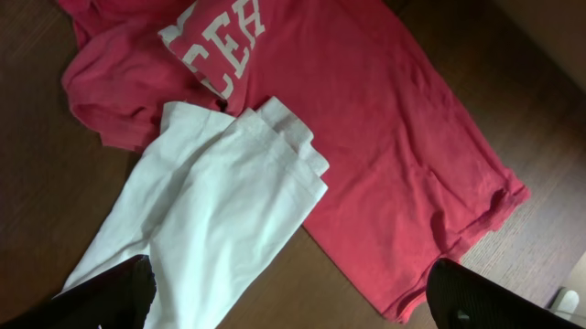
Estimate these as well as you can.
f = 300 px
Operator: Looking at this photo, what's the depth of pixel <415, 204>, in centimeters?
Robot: The depth is 34.9 cm.
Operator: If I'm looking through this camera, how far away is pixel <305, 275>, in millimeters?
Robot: I'd estimate 338 mm.
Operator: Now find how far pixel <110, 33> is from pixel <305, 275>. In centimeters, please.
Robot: Around 32.4 cm.
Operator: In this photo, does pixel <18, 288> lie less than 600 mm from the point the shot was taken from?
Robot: yes
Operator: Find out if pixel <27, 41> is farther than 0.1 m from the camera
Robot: yes
